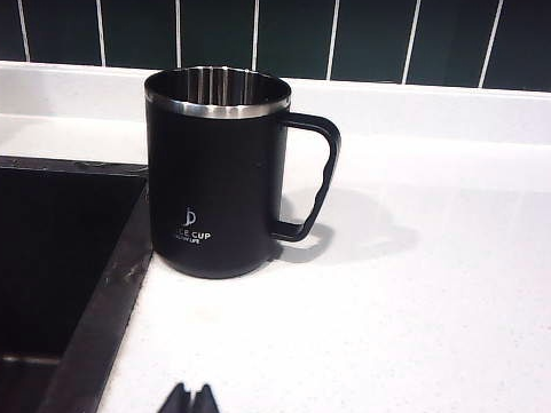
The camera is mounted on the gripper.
[request] Under 90 millimeters from my fingertips to the mug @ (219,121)? (yes/no)
[reply] No
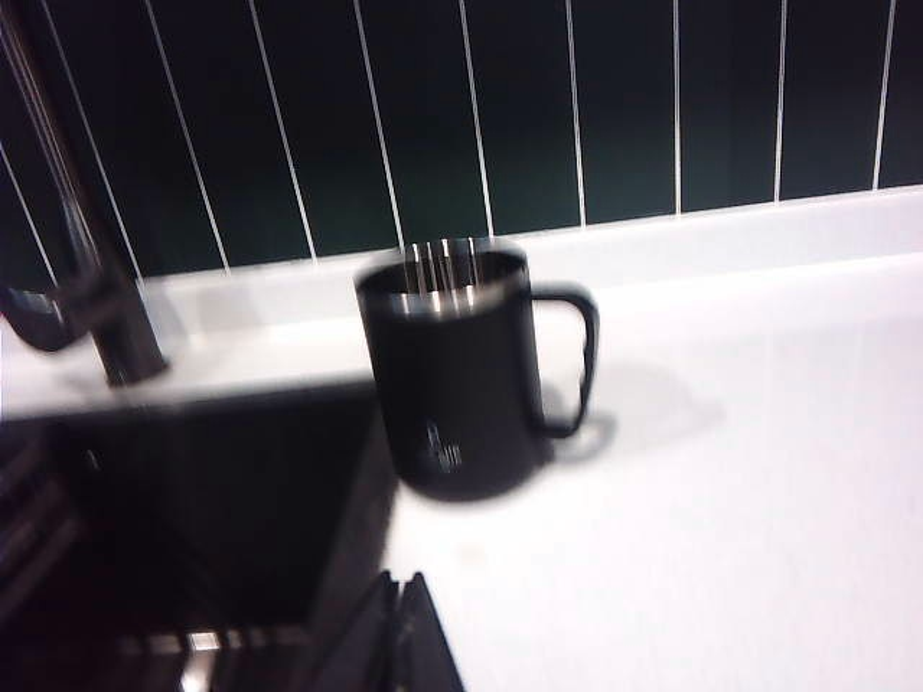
[request] Under 500 millimeters from my fingertips to the mug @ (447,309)? (yes/no)
[reply] Yes
